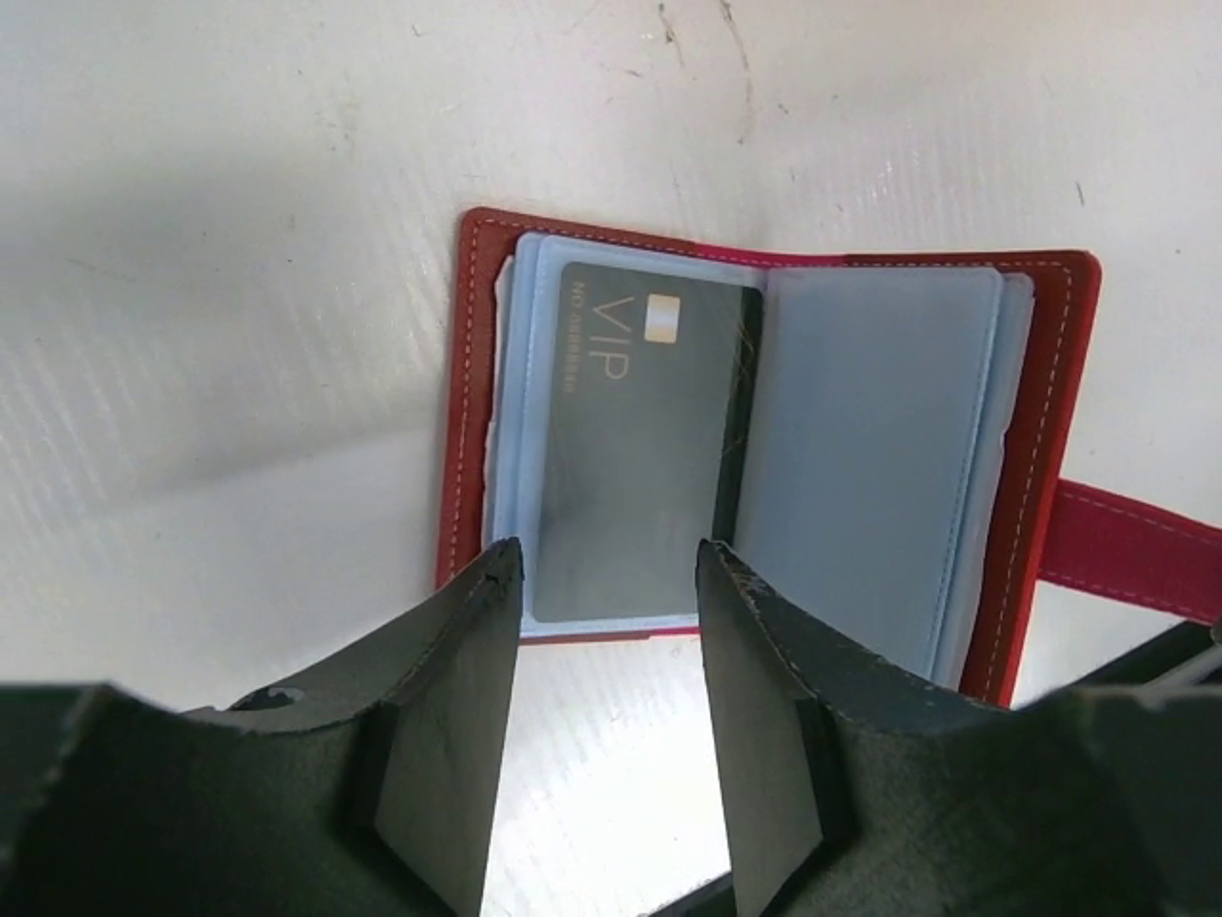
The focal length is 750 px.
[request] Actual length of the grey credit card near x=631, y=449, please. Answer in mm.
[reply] 84
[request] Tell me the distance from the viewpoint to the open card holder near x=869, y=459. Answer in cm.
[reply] 15.8
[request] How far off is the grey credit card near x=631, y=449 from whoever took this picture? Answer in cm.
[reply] 18.1
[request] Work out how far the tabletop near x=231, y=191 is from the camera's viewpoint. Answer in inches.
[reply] 5.9
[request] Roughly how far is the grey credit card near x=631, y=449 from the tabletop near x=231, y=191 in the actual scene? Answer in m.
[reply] 0.101
